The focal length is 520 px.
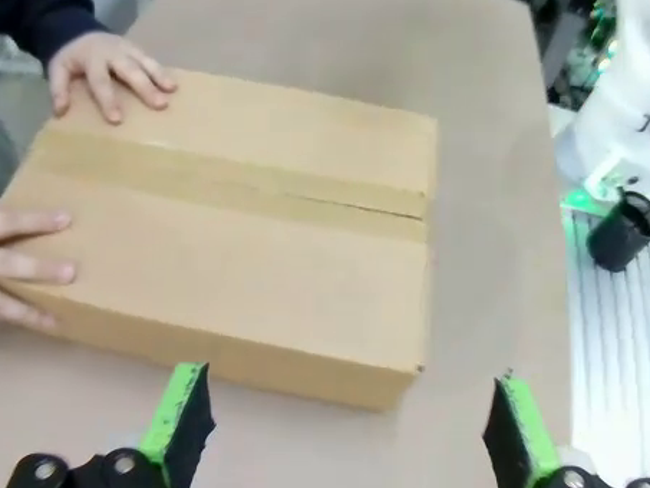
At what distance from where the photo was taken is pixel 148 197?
0.393 m

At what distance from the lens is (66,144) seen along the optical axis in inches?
16.24

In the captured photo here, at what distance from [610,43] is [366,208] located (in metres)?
1.970

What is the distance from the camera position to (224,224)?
387mm

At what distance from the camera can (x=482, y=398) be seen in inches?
17.27

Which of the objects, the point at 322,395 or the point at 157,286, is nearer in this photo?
the point at 157,286

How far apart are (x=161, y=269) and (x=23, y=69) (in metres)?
2.024

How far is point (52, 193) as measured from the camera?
1.264 feet

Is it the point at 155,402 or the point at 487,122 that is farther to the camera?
the point at 487,122

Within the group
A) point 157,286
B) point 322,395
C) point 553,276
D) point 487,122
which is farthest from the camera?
point 487,122

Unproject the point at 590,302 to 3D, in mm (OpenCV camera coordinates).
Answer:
(377, 81, 673)

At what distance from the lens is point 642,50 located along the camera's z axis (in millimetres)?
598

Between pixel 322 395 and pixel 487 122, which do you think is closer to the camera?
pixel 322 395

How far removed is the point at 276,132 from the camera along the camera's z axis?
0.440 m

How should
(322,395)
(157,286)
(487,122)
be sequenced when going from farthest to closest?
(487,122) → (322,395) → (157,286)

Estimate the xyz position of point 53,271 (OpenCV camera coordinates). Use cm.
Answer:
(-19.3, 1.9, 33.8)

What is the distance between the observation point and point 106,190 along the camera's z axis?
392mm

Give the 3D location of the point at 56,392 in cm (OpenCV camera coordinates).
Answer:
(-23.1, 12.8, 39.7)

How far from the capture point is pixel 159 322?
0.341 metres

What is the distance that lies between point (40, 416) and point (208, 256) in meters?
0.211

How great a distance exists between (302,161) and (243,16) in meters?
0.389

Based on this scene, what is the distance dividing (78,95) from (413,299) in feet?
1.170

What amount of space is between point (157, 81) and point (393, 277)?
280mm
